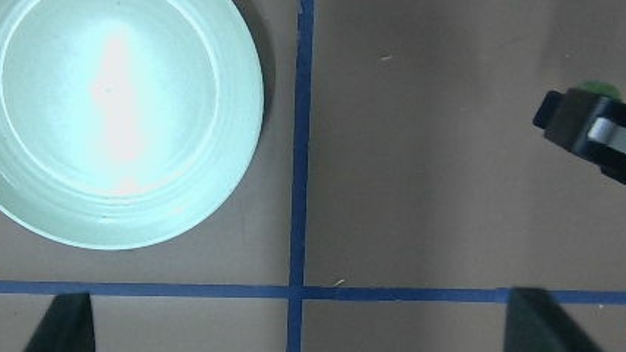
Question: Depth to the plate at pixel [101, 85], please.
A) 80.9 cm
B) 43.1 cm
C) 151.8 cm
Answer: B

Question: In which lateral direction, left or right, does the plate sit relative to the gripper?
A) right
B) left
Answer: B

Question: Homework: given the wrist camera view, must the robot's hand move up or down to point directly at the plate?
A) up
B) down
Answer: A

